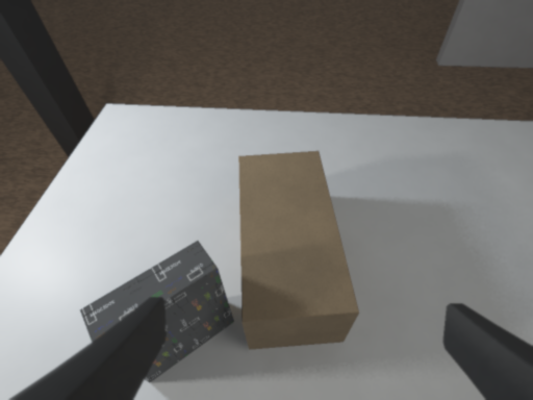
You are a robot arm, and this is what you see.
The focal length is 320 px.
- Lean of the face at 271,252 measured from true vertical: 90°
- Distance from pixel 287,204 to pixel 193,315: 15.7 cm
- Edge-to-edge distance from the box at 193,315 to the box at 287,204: 1.6 cm
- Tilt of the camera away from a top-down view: 39°
